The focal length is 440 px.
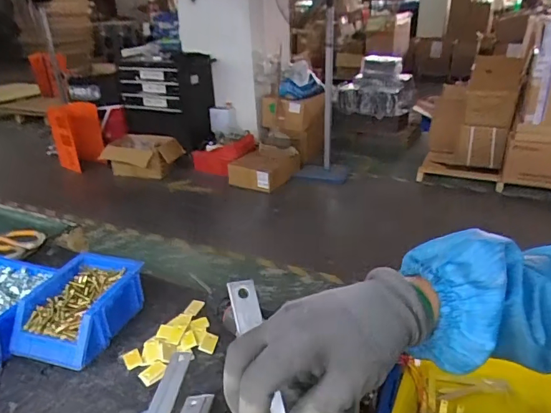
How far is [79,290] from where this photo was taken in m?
0.60

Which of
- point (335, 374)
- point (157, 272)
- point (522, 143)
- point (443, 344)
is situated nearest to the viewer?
point (335, 374)

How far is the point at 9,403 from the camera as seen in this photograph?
0.50 metres

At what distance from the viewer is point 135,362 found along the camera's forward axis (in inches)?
21.54

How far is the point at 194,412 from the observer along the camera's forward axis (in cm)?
44.2

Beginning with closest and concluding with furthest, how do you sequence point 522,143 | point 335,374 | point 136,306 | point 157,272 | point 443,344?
point 335,374 < point 443,344 < point 136,306 < point 157,272 < point 522,143

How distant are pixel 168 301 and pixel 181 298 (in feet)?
0.06

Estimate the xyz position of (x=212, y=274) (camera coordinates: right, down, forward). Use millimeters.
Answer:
(-288, 314, 2041)

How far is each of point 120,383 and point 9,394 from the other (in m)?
0.12

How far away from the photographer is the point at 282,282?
2023 millimetres

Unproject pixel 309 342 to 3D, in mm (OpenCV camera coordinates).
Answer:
(21, 86, 278)

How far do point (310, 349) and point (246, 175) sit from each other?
2.70m

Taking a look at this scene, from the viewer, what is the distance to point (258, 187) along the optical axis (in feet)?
9.77

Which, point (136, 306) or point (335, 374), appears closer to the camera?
point (335, 374)

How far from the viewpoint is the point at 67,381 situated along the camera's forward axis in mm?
521

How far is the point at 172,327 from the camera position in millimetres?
589

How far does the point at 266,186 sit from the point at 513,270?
2.67m

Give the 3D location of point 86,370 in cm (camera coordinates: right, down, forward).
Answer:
(-22.8, 19.8, 53.5)

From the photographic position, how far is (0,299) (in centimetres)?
58.3

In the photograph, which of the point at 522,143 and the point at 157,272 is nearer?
the point at 157,272

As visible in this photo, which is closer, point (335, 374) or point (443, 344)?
point (335, 374)

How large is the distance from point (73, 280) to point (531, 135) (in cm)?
253.4

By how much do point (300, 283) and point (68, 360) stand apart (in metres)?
1.58
